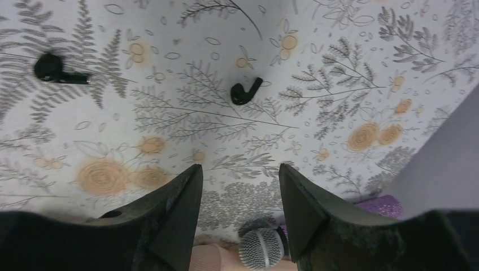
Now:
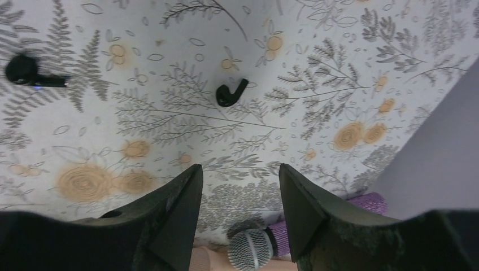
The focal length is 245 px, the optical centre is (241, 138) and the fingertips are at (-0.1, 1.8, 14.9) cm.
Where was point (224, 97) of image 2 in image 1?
[239, 95]
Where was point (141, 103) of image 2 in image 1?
[158, 100]
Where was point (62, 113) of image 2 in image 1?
[84, 109]
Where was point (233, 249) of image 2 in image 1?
[244, 248]
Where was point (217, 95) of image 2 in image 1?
[231, 93]
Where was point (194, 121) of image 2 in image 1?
[208, 119]
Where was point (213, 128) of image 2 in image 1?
[227, 126]
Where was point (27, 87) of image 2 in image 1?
[53, 84]
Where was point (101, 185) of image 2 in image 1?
[118, 180]
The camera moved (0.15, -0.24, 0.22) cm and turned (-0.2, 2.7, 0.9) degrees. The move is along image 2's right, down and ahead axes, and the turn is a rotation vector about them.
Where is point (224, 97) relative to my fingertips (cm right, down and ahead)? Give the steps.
Same point in image 1: (239, 95)
Lens distortion: small
Without the rotation = (239, 95) rotated by (0.2, -2.7, -0.9) degrees = (227, 94)
Disparity in x = 227 − 224 = 3 px, too small to triangulate
Depth by eye ≈ 19.9 cm
Right of the camera = (x − centre x) × depth ÷ focal length = (224 − 241) × 19.9 ÷ 245 = -1.4 cm
Down from the camera = (y − centre y) × depth ÷ focal length = (97 − 138) × 19.9 ÷ 245 = -3.3 cm
Offset = (right, down, depth) − fingertips = (-1.4, -3.3, 19.9) − (-0.1, 1.8, 14.9) = (-1.3, -5.1, 5.0) cm
Between the fingers? no
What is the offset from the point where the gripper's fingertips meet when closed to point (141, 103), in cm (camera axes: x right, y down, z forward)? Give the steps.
Same point in image 1: (158, 100)
Lens distortion: small
Without the rotation = (158, 100) rotated by (0.2, -2.7, -0.9) degrees = (144, 100)
Disparity in x = 144 − 141 = 3 px, too small to triangulate
Depth by eye ≈ 19.0 cm
Right of the camera = (x − centre x) × depth ÷ focal length = (141 − 241) × 19.0 ÷ 245 = -7.8 cm
Down from the camera = (y − centre y) × depth ÷ focal length = (103 − 138) × 19.0 ÷ 245 = -2.7 cm
Offset = (right, down, depth) − fingertips = (-7.8, -2.7, 19.0) − (-0.1, 1.8, 14.9) = (-7.7, -4.5, 4.1) cm
Between the fingers? no
